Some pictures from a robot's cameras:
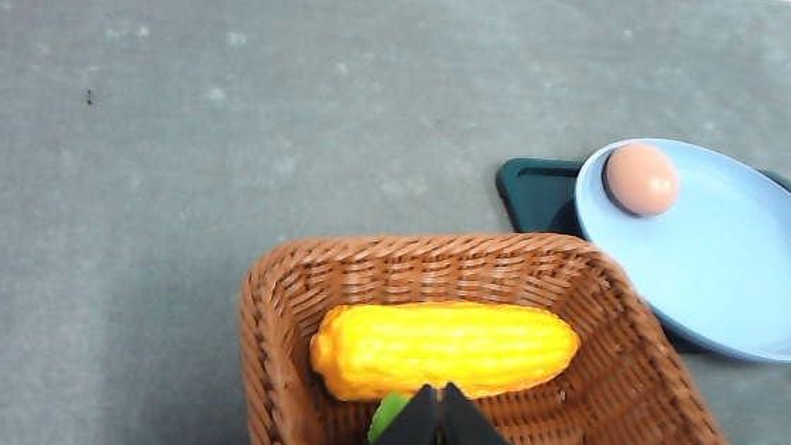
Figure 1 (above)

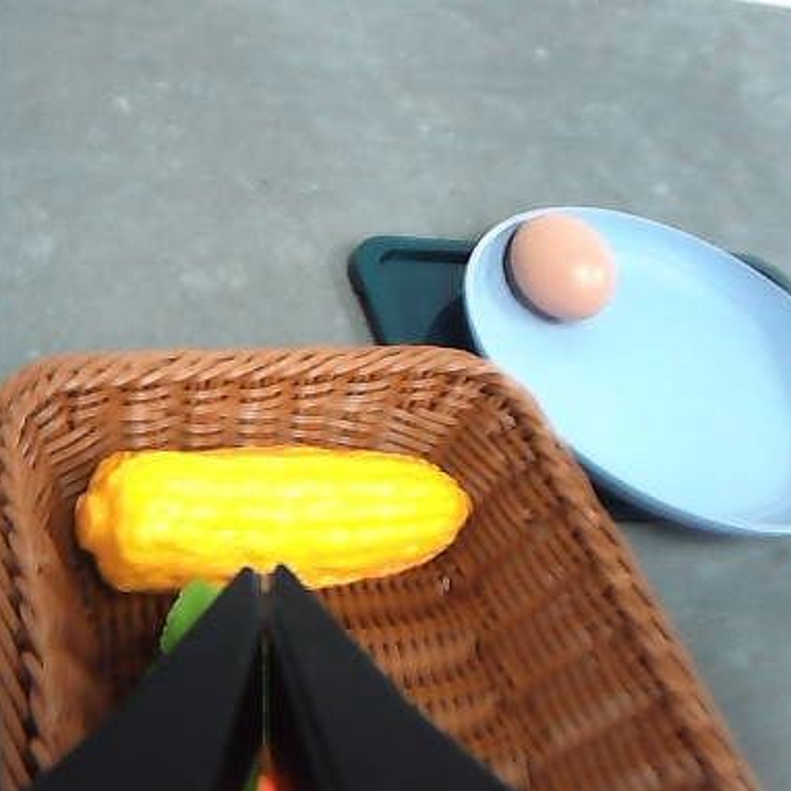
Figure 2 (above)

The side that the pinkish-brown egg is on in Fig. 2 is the right.
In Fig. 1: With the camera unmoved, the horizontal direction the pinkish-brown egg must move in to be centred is left.
